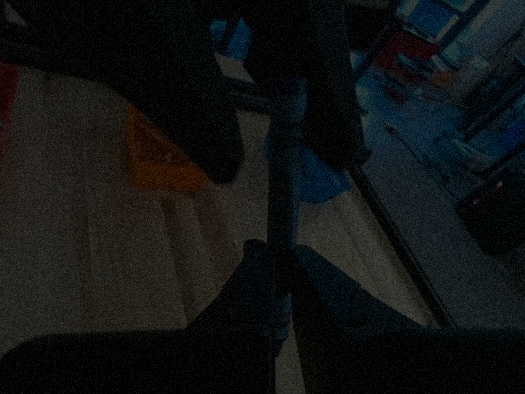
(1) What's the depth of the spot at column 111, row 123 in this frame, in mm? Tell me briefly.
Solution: 493 millimeters or so.
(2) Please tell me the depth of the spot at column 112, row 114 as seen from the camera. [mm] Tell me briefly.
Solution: Approximately 505 millimeters.
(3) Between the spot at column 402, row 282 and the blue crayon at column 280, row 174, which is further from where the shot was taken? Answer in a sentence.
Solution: I think the spot at column 402, row 282.
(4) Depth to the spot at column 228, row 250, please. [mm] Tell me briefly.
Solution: 454 millimeters.
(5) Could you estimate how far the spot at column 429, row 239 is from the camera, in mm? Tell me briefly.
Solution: Around 2459 millimeters.
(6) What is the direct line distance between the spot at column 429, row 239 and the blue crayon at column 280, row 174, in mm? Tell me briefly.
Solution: Approximately 2650 millimeters.
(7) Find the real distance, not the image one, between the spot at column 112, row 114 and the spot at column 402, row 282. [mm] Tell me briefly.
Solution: About 526 millimeters, straight-line.
